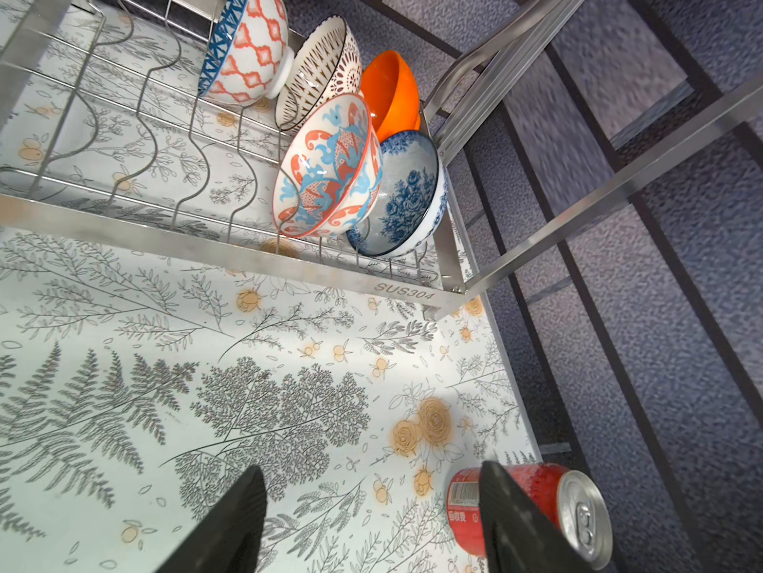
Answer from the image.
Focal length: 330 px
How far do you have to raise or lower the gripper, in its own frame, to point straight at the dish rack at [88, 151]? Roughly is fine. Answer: 0.07 metres up
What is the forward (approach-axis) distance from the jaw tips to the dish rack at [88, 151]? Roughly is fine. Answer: 0.23 metres
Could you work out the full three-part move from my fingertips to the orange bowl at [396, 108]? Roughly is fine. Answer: 0.02 metres right / 0.10 metres up / 0.31 metres forward
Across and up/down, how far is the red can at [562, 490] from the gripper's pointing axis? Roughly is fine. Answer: 0.13 metres right / 0.13 metres down
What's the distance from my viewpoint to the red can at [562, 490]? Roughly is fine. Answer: 0.23 metres
